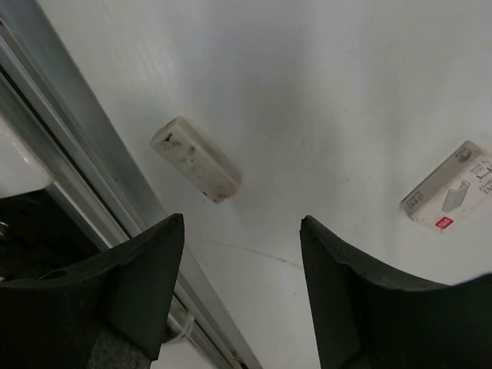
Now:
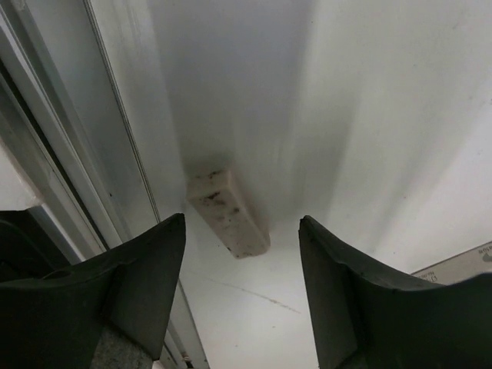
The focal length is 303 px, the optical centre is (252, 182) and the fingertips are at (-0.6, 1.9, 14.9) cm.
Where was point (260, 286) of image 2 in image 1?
[256, 240]
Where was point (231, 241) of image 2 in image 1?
[202, 183]
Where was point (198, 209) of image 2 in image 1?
[162, 154]
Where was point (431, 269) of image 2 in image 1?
[418, 188]
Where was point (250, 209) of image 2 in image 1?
[206, 146]
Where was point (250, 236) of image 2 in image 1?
[216, 175]
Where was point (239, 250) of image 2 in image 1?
[214, 194]
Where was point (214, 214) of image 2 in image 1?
[176, 156]
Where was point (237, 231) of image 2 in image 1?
[202, 172]
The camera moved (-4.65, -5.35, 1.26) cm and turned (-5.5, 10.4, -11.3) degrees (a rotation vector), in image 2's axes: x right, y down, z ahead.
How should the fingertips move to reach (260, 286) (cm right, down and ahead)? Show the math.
Match in image 1: (256, 240)
Lens distortion: small
Without the rotation = (256, 240) rotated by (5.5, -10.4, 11.3) degrees = (192, 205)
Disparity in y = 205 - 286 = -81 px
Pixels from centre = 205 - 182 = 23 px
Depth = (focal length · move down - pixels from centre · move ahead) / disparity = (303 · (-5.35) - 23 · 1.26) / (-81) = (-1621.05 - 28.98) / (-81) = -1650.03 / (-81) = 20.4 cm
Right of the camera = (x - centre x) · depth / focal length = (260 - 252) · 20.4 / 303 = 0.5 cm
Down from the camera = (y - centre y) · depth / focal length = (286 - 182) · 20.4 / 303 = 7.0 cm
Offset = (right, down, depth) - fingertips = (0.5, 7.0, 20.4) - (-0.6, 1.9, 14.9) = (1.1, 5.1, 5.5) cm
If I closed now, would that point be between the fingertips? no
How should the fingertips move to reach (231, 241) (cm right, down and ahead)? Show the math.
Match in image 1: (202, 183)
Lens distortion: small
Without the rotation = (202, 183) rotated by (5.5, -10.4, 11.3) degrees = (147, 137)
Disparity in y = 137 - 241 = -104 px
Pixels from centre = 137 - 182 = -45 px
Depth = (focal length · move down - pixels from centre · move ahead) / disparity = (303 · (-5.35) - (-45) · 1.26) / (-104) = (-1621.05 - (-56.7)) / (-104) = -1564.35 / (-104) = 15.0 cm
Right of the camera = (x - centre x) · depth / focal length = (231 - 252) · 15.0 / 303 = -1.0 cm
Down from the camera = (y - centre y) · depth / focal length = (241 - 182) · 15.0 / 303 = 2.9 cm
Offset = (right, down, depth) - fingertips = (-1.0, 2.9, 15.0) - (-0.6, 1.9, 14.9) = (-0.4, 1.0, 0.1) cm
If I closed now, would that point be between the fingertips? yes
